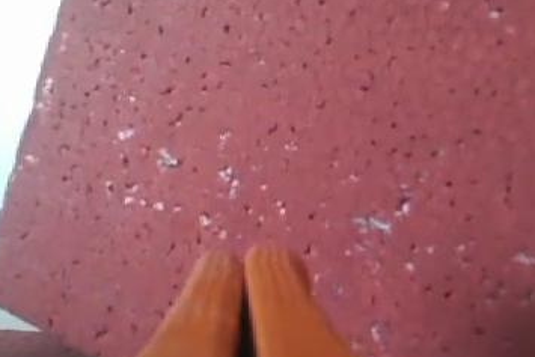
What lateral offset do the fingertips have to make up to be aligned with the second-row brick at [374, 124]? Right: 2.8 cm.
